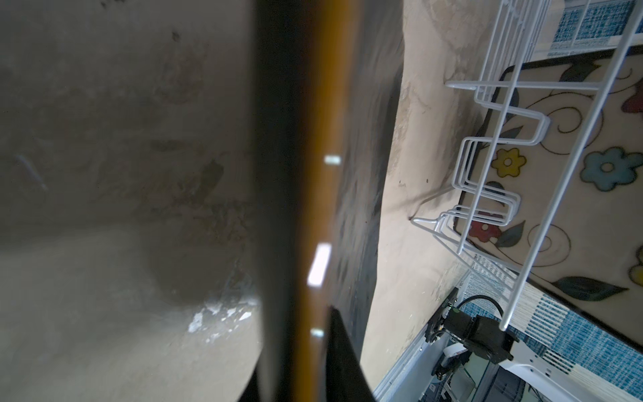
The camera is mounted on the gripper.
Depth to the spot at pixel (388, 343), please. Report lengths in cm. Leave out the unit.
39.1
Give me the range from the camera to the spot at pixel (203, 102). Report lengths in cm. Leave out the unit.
9.7
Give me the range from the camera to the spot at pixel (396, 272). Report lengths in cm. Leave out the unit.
31.3
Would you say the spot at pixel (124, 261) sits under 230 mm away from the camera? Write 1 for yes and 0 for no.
1
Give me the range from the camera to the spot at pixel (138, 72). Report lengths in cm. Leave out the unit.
8.1
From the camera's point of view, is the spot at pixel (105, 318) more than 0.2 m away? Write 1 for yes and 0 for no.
0
